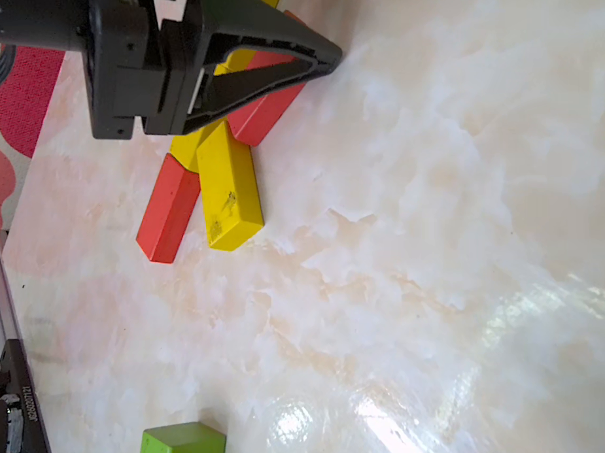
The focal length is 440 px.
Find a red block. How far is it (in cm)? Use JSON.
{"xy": [173, 199], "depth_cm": 26.6}
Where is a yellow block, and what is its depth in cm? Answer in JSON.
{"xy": [225, 166], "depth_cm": 23.2}
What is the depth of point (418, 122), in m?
0.178
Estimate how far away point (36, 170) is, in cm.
50.8
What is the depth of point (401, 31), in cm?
19.0
